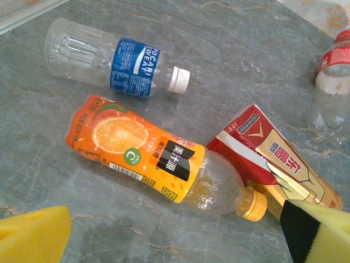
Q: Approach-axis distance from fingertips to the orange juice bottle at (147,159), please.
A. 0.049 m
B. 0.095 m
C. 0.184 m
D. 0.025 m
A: B
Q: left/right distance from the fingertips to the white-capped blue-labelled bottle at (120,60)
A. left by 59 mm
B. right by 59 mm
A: A
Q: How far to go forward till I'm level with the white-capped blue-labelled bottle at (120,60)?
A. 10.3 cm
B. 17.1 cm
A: B
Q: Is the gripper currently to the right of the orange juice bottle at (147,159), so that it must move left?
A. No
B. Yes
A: B
